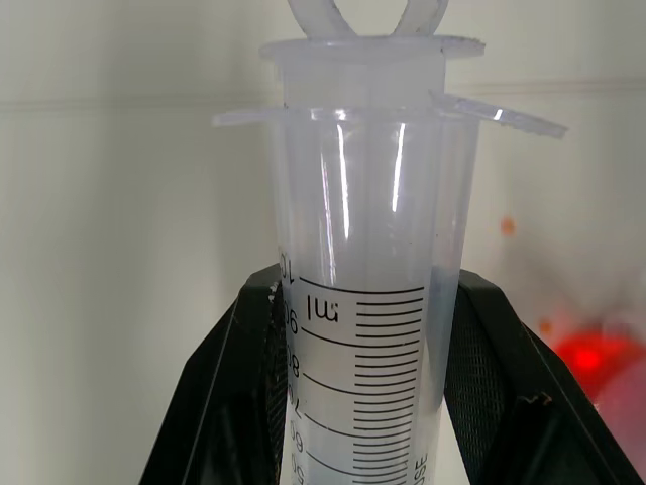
How far is pixel (423, 205) from me, looking through this camera? Measure in cm. Leave out the unit.
7.1
I want to know how far pixel (318, 354) is from the camera. Measure in cm. Leave out the unit.
8.0
Depth estimate for pixel (423, 277), please. Measure in cm. Leave out the unit.
7.4
Estimate the distance from the camera to pixel (344, 338). Measure in cm. Leave out the unit.
7.6
Please tell me the depth of pixel (434, 379) as seen from the camera. Measure in cm. Leave out the unit.
8.3
Q: distance between pixel (423, 205) and pixel (344, 338)? Measure in cm. Leave out the unit.
2.9
Does the gap between the lens and pixel (247, 321) exceed 20 centimetres? Reply YES or NO.
NO
Give me the range from the camera to pixel (273, 299). Measure in cm. Leave out the unit.
8.1
